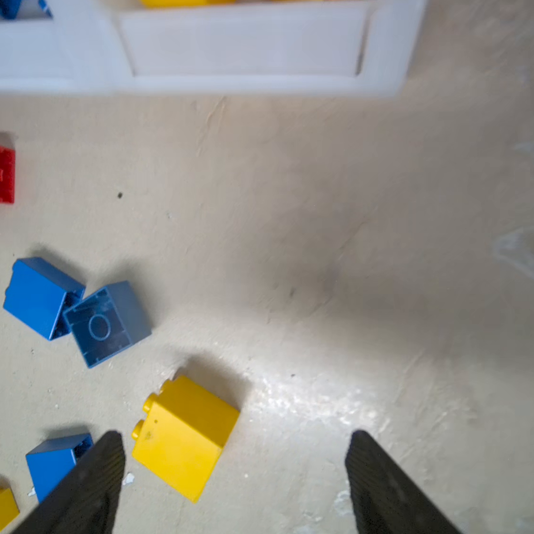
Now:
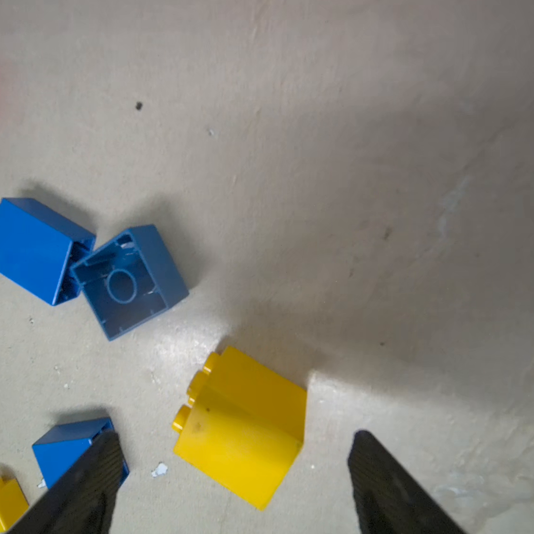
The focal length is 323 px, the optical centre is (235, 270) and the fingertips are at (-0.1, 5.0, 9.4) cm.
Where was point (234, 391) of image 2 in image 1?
[182, 410]
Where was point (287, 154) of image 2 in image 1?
[222, 234]
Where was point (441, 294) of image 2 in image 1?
[331, 338]
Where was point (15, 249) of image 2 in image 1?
[24, 295]
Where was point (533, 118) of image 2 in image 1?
[382, 216]
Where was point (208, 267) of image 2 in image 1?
[166, 313]
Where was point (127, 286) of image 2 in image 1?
[103, 327]
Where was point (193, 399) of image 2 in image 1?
[146, 413]
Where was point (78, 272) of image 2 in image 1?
[68, 316]
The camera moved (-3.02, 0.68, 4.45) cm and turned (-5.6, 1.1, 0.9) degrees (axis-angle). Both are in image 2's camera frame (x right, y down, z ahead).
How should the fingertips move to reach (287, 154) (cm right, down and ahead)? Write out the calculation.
Match in image 1: (222, 234)
Lens distortion: small
With the camera's turn undone = (222, 234) rotated by (5.6, -1.1, -0.9) degrees = (215, 202)
Shift in x = 215 − 287 = -72 px
Pixels from centre = 215 − 235 = -20 px
Depth = (focal length × move right − pixels from centre × move ahead) ÷ shift = (323 × (-3.02) − (-20) × 4.45) ÷ (-72) = (-975.46 − (-89)) ÷ (-72) = -886.46 ÷ (-72) = 12.3 cm
Right of the camera ≈ 2.0 cm
Down from the camera ≈ -4.1 cm
Offset = (right, down, depth) − fingertips = (2.0, -4.1, 12.3) − (-0.1, 5.0, 9.4) = (2.1, -9.1, 2.9) cm
If I closed now, would that point be between the fingertips? no
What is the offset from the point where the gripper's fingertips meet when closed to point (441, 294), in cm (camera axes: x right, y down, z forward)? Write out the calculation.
Match in image 1: (331, 338)
Lens distortion: small
With the camera's turn undone = (331, 338) rotated by (5.6, -1.1, -0.9) degrees = (324, 304)
Shift in x = 324 − 441 = -117 px
Pixels from centre = 324 − 235 = 89 px
Depth = (focal length × move right − pixels from centre × move ahead) ÷ shift = (323 × (-3.02) − 89 × 4.45) ÷ (-117) = (-975.46 − 396.05) ÷ (-117) = -1371.51 ÷ (-117) = 11.7 cm
Right of the camera = (x − centre x) × depth ÷ focal length = (441 − 235) × 11.7 ÷ 323 = 7.5 cm
Down from the camera = (y − centre y) × depth ÷ focal length = (294 − 270) × 11.7 ÷ 323 = 0.9 cm
Offset = (right, down, depth) − fingertips = (7.5, 0.9, 11.7) − (-0.1, 5.0, 9.4) = (7.6, -4.1, 2.3) cm
If I closed now, would that point be between the fingertips? no
